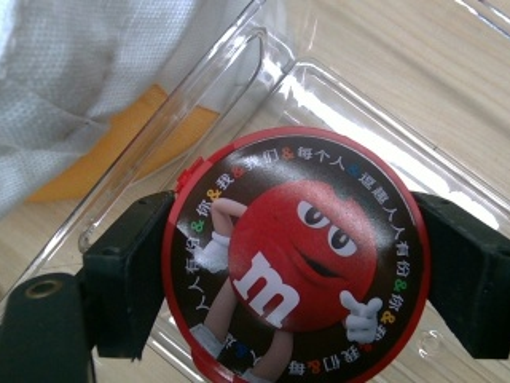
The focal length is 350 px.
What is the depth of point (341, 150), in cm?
7.4
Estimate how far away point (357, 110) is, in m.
0.17
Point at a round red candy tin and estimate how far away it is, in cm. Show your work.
Location: (295, 244)
Endpoints: (163, 254), (427, 254)
Size in the image = 427 − 163 = 264 px
True size ≈ 5.7 cm
Depth = focal length × true size ÷ size in the image = 350 × 5.7 ÷ 264 = 7.6 cm
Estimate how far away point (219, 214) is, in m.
0.07
